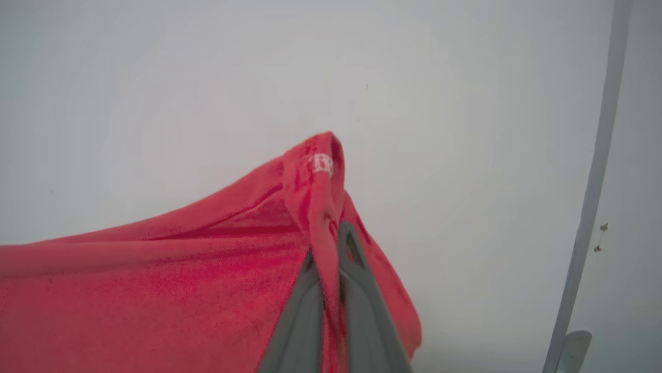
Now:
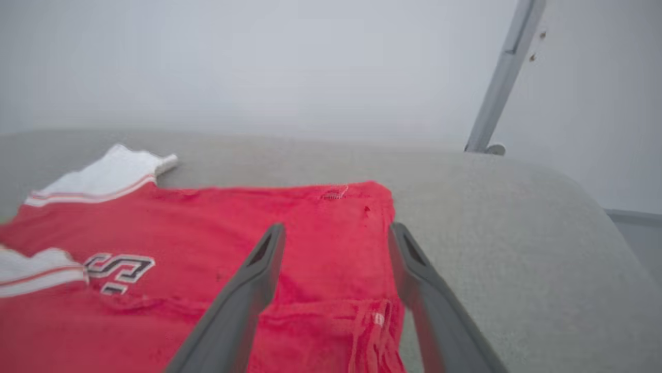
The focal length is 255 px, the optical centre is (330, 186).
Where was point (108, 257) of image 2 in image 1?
out of view
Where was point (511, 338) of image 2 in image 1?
out of view
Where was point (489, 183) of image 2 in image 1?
out of view
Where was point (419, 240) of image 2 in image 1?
out of view
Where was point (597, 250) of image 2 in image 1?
out of view
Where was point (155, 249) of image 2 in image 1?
out of view
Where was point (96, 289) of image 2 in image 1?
out of view
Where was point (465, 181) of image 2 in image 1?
out of view
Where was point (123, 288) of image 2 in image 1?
out of view
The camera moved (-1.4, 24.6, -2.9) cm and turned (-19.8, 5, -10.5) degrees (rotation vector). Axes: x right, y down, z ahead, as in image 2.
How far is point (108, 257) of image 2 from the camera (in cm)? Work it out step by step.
Same point in image 1: out of view, so can't triangulate
Depth ≈ 23.9 cm
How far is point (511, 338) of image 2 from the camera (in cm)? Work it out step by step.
Same point in image 1: out of view, so can't triangulate
Depth ≈ 18.4 cm
